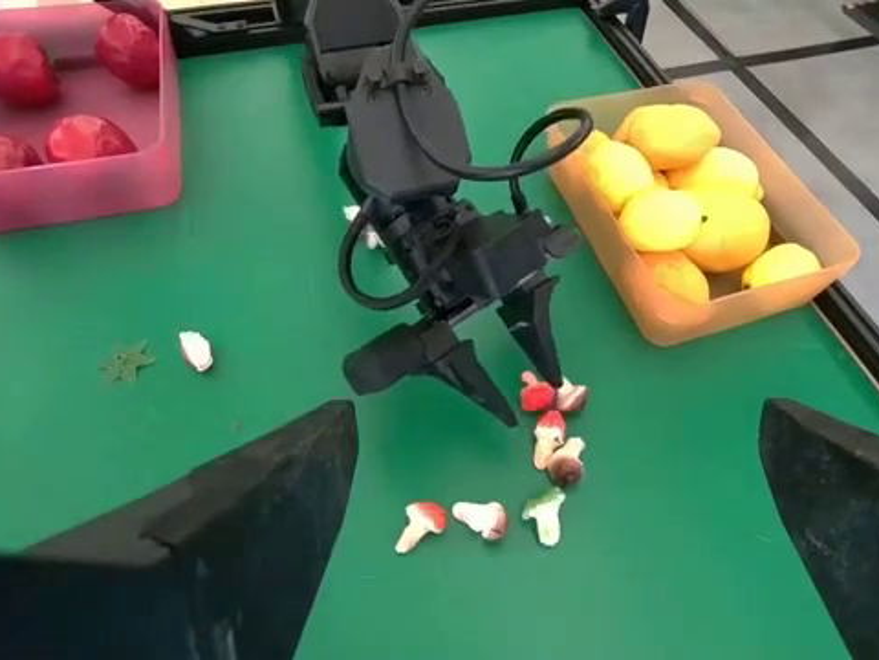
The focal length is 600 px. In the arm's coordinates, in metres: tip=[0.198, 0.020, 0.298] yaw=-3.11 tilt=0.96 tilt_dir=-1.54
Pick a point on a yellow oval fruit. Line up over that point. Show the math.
Yellow oval fruit: at (660, 219)
Spot straight below the gripper: (516, 645)
Error right in the image ≈ 0.110 m
Error up in the image ≈ 0.287 m
Image right, in the arm's axes = (cos(yaw), sin(yaw)) = (cos(-3.11), sin(-3.11)) = (-1.000, -0.032)
Image up, in the arm's axes = (-sin(yaw), cos(yaw)) = (0.032, -1.000)
Move = error right × image right + error up × image up = 0.110 × (-1.000, -0.032) + 0.287 × (0.032, -1.000) = (-0.101, -0.291) m
Target = tip + move = (0.198, 0.020) + (-0.101, -0.291) = (0.097, -0.271) m
Length of the move = √((-0.101)² + (-0.291)²) = 0.308 m
Lined up before the move (within 0.02 m)? 0.308 ≥ 0.02, so no
